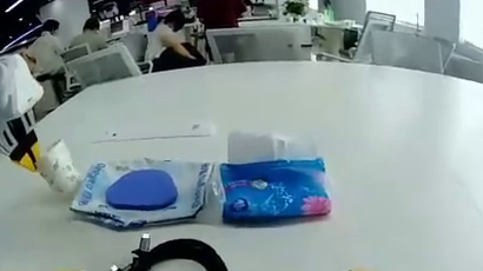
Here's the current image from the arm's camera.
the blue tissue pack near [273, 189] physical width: 7 centimetres
